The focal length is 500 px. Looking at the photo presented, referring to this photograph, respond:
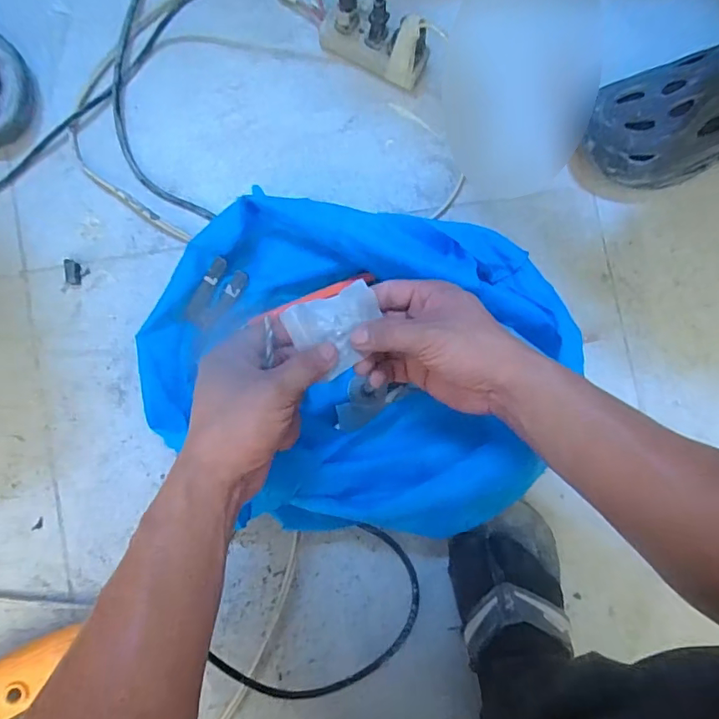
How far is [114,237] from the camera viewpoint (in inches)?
19.85

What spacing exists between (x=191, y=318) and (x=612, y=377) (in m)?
0.440

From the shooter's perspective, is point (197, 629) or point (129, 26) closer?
point (197, 629)

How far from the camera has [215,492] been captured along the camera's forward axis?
11.36 inches

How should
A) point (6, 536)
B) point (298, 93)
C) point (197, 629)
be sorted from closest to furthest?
point (197, 629), point (6, 536), point (298, 93)

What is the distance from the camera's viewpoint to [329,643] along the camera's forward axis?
492 mm

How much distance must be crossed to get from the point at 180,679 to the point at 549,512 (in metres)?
0.382

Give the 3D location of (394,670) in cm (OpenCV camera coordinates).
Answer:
(3.4, 30.6, 49.3)

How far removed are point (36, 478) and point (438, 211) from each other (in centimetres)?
48.5

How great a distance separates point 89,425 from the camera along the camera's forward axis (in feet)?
1.609

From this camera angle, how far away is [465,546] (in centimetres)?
48.5

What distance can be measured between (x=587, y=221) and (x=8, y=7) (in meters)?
0.639

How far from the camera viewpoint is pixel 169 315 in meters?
0.474

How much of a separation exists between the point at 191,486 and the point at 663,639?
1.658 ft

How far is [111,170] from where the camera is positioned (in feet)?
1.648

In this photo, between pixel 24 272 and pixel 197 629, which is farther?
pixel 24 272

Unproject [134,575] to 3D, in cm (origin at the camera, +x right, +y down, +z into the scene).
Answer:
(-11.8, 11.3, 26.2)

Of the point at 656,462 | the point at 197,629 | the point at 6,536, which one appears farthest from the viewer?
the point at 6,536

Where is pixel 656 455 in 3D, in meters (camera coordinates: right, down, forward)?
(0.176, 0.057, 0.297)

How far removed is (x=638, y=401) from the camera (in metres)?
0.533

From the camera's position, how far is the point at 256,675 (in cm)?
47.6

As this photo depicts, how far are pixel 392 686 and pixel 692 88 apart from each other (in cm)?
65.3
